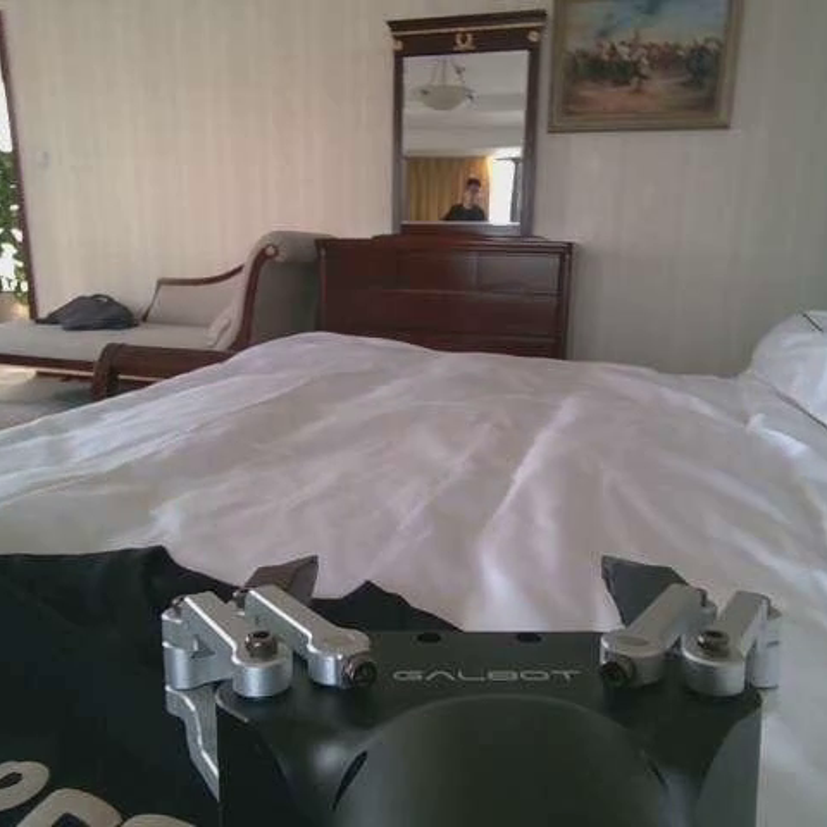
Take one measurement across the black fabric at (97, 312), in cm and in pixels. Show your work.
Actual span ≈ 43.2 cm
Endpoints: (52, 312), (131, 312)
Span in the image = 131 - 52 = 79 px
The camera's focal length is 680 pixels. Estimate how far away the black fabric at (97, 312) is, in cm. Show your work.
Distance from the camera = focal length * actual span / span in the image = 680 * 43.2 / 79 = 371.8 cm
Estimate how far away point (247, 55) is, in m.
3.43
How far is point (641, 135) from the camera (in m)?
3.05
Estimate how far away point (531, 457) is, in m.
0.74
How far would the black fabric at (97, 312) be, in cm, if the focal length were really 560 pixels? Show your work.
Distance from the camera = focal length * actual span / span in the image = 560 * 43.2 / 79 = 306.2 cm
